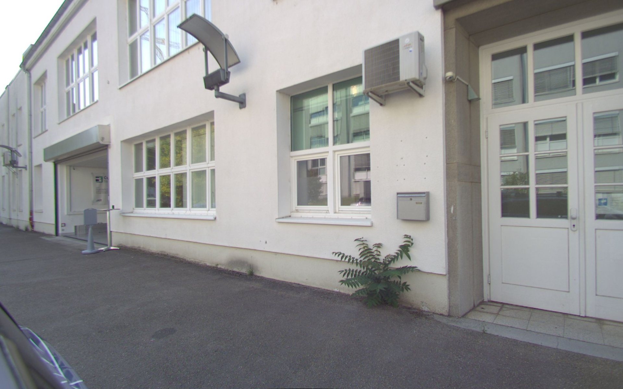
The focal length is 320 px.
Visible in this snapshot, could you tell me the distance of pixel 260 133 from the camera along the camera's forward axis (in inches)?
221

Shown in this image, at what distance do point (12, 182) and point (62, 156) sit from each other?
11966mm

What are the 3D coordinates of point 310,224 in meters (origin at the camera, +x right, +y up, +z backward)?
(0.05, -0.46, -4.91)

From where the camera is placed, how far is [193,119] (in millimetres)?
7277

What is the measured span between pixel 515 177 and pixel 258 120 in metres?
3.91

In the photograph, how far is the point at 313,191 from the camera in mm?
5345

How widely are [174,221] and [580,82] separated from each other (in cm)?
746

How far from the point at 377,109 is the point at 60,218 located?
15666 mm

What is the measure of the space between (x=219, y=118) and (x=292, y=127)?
1694mm

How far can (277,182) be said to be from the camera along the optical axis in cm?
533

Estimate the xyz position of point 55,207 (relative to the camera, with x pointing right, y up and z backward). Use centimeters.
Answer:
(-1101, -62, -1419)

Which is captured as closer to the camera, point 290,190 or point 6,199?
point 290,190

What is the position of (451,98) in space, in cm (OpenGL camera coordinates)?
(162, 104, -364)

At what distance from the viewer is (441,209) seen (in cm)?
366

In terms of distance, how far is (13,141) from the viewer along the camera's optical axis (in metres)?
20.2

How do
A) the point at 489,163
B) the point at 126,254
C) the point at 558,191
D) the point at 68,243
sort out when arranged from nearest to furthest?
the point at 489,163 < the point at 558,191 < the point at 126,254 < the point at 68,243

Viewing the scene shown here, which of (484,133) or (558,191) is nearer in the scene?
(484,133)

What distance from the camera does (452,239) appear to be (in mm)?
3624

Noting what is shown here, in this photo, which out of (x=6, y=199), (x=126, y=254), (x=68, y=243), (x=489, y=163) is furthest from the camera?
(x=6, y=199)

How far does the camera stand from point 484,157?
4122 mm

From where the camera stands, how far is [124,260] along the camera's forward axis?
31.1 ft

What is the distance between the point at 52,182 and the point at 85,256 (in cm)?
841

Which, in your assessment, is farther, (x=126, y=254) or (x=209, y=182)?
(x=126, y=254)
